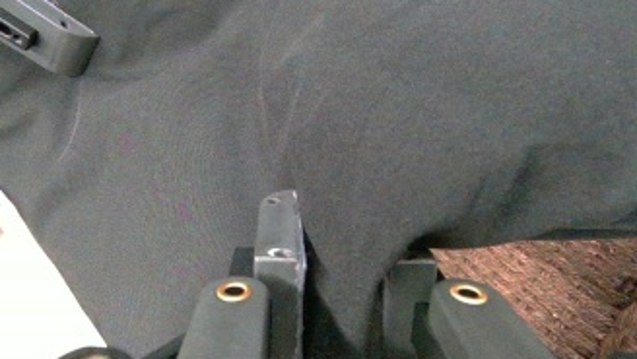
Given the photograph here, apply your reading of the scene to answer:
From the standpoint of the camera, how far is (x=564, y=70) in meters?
0.078

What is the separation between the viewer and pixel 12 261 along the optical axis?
494 millimetres

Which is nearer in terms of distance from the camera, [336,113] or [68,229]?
[336,113]

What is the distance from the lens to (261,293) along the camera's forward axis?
0.068 meters

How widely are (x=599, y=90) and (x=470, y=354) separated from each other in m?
0.051

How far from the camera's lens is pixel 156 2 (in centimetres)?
15.8

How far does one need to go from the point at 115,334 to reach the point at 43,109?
101mm

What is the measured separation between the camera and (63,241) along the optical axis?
156 mm

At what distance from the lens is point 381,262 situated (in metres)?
0.077

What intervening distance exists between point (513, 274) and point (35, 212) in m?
0.361

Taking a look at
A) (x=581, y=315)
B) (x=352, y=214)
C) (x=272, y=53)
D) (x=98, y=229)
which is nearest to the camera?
(x=352, y=214)

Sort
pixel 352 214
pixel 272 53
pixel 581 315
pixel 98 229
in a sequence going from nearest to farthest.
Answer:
pixel 352 214
pixel 272 53
pixel 98 229
pixel 581 315

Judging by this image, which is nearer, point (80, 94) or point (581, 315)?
point (80, 94)

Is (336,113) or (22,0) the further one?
(22,0)

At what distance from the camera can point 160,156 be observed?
0.470ft

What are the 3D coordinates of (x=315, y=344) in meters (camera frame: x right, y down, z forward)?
(-0.001, 0.033, 0.083)

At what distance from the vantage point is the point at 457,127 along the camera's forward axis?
0.078 meters

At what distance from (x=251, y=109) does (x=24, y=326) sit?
1.597ft

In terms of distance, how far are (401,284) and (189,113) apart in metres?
0.100

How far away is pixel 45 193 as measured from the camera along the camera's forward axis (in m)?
0.158

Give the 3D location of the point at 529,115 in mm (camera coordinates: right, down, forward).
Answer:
(36, -11, 76)

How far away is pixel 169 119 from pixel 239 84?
0.029 metres

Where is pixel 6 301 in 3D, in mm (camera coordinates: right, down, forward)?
(-374, 147, 470)
